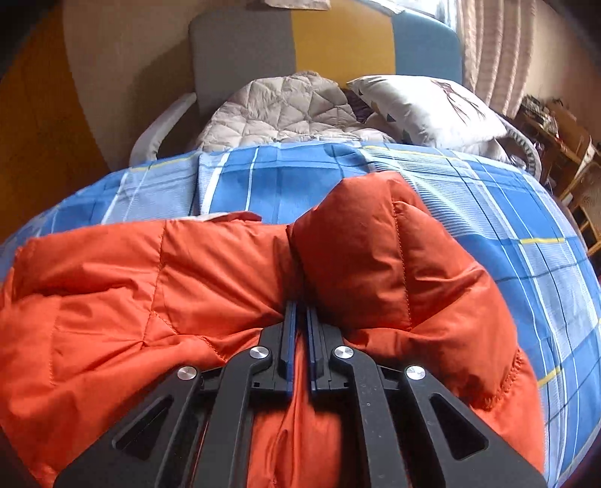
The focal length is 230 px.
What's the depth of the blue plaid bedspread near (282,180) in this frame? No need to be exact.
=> 230 millimetres
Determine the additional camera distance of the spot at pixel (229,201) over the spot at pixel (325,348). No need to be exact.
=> 135 millimetres
